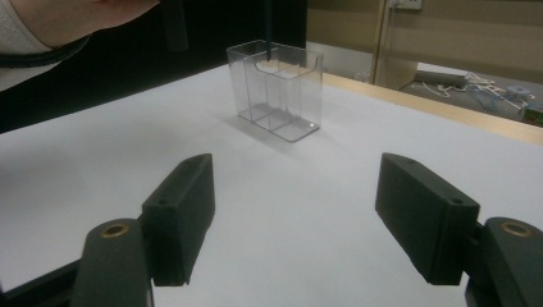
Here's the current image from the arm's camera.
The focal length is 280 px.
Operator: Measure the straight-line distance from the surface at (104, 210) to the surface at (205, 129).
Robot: My estimate is 16.8 cm.
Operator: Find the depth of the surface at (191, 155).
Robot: Estimated at 35.0 cm.
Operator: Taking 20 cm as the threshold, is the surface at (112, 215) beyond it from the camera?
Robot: Yes.
